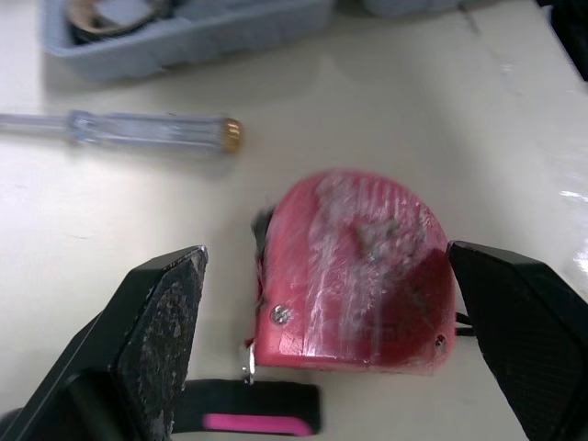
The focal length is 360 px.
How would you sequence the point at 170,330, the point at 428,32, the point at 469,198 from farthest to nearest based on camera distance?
the point at 428,32, the point at 469,198, the point at 170,330

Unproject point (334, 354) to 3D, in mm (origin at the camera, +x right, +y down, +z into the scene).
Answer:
(9, 33, 90)

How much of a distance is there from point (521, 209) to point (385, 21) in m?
0.093

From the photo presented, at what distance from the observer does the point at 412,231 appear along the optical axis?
0.100 meters

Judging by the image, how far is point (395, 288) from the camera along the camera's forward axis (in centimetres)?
9.5

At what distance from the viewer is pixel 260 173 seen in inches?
5.05

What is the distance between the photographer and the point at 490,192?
0.125 meters

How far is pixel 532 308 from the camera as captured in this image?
6.8 cm

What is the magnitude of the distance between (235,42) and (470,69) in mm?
94

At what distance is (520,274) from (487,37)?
0.393 ft

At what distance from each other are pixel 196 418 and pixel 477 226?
105 mm

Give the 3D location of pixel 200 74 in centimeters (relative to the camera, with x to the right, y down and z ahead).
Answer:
(-3.8, -5.9, 14.3)

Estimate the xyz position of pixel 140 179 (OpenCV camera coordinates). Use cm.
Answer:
(-5.6, -1.5, 13.0)

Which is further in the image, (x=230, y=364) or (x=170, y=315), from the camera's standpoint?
(x=230, y=364)

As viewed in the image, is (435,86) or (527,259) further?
(435,86)

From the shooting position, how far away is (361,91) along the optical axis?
0.139 meters

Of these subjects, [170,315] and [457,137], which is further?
[457,137]

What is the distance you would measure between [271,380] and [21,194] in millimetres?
112

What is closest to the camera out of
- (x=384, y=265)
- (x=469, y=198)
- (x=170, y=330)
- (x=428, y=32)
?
(x=170, y=330)

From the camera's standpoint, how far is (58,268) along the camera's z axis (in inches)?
4.75

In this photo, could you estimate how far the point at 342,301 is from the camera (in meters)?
0.094

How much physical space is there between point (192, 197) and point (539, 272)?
4.04 inches

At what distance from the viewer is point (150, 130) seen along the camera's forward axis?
134mm
